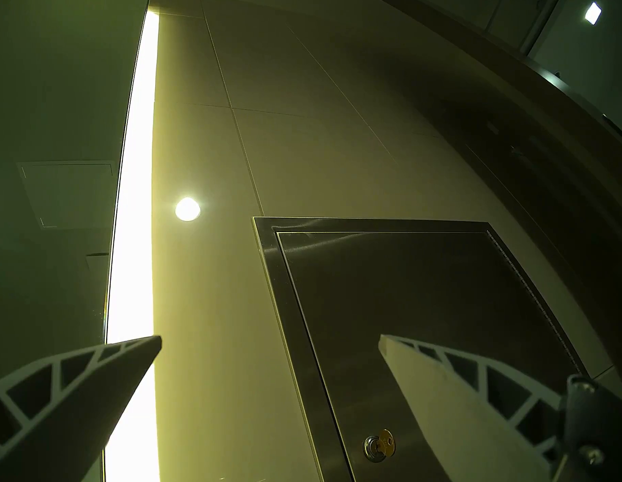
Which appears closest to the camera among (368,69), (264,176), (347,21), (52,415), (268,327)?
(52,415)

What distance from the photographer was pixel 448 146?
0.795 meters

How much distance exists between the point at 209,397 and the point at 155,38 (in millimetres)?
811

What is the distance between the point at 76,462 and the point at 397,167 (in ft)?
2.094

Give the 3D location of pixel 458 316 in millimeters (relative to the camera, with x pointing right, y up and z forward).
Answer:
(185, -93, 416)

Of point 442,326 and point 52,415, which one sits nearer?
point 52,415

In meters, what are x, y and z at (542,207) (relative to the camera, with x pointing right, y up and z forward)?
(0.538, 0.079, 0.756)

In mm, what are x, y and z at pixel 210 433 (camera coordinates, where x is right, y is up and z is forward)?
(-77, -153, 241)

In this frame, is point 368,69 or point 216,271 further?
point 368,69

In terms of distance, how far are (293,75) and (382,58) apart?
0.537 meters

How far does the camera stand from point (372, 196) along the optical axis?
53.7 centimetres

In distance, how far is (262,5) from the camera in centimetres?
113.2

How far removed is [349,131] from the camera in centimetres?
67.2

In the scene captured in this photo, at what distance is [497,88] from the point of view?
145.1 centimetres

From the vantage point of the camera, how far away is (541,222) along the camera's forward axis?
2.299ft

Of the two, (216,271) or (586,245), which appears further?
(586,245)

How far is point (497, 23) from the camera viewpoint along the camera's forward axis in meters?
1.320

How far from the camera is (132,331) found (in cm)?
27.0

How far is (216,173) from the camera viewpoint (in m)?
0.454

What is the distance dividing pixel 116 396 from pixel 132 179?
37.5 centimetres

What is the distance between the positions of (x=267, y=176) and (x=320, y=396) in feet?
1.034

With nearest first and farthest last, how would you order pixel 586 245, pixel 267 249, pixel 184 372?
pixel 184 372, pixel 267 249, pixel 586 245

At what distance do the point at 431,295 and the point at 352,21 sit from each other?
1256 millimetres
